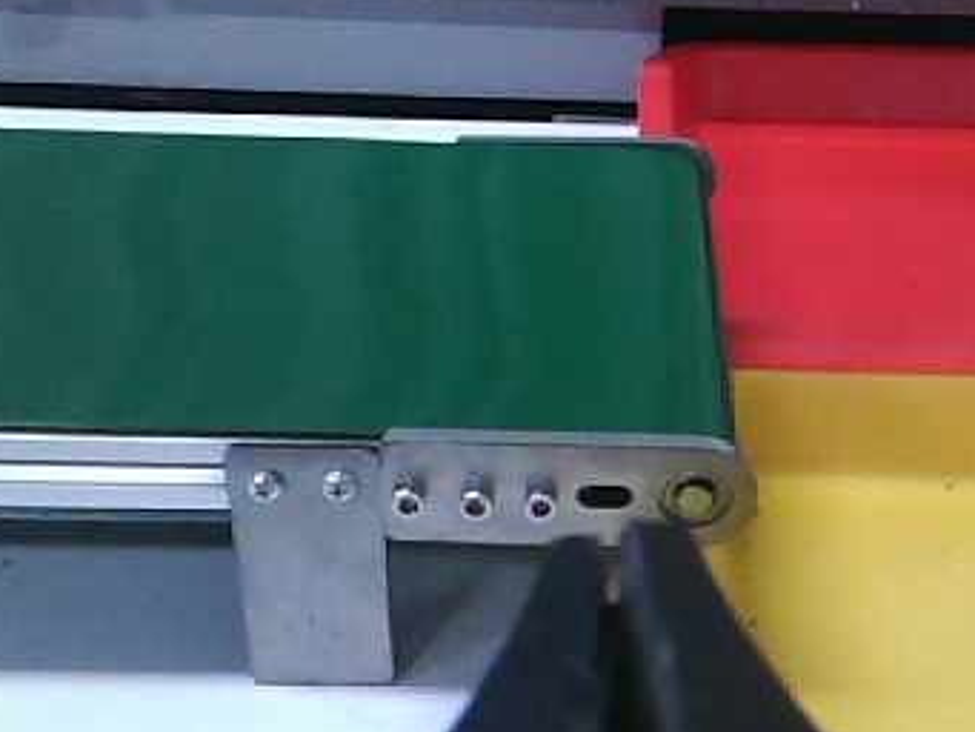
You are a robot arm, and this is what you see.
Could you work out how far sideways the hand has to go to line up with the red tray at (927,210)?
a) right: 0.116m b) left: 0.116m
a
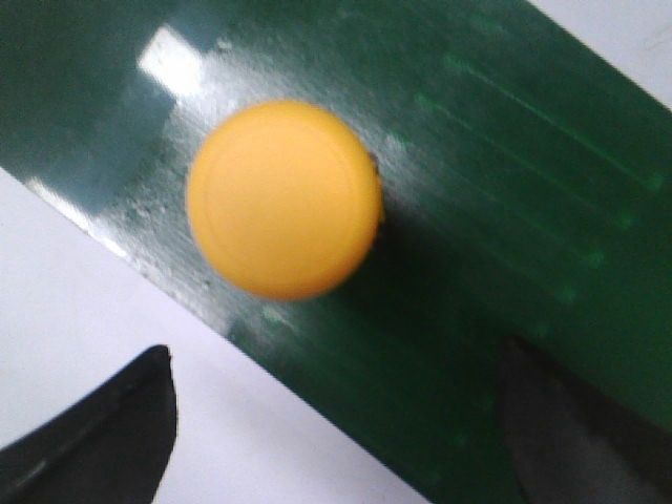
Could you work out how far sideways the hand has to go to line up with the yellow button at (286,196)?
left: 0.011m
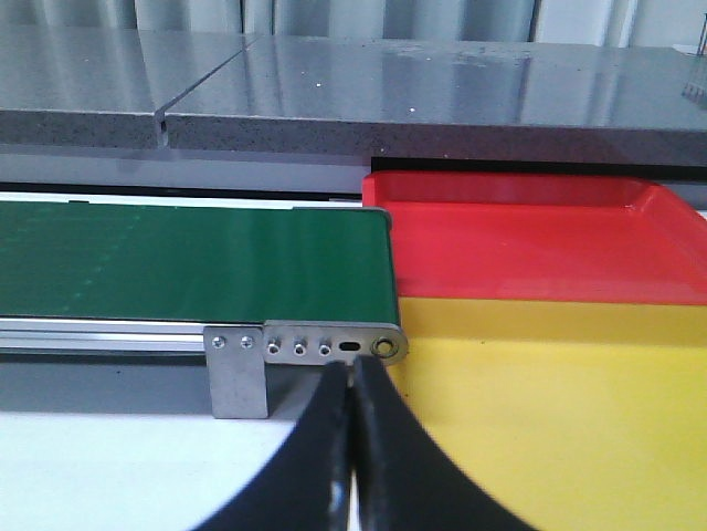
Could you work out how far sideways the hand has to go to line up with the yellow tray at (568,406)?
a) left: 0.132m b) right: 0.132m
b
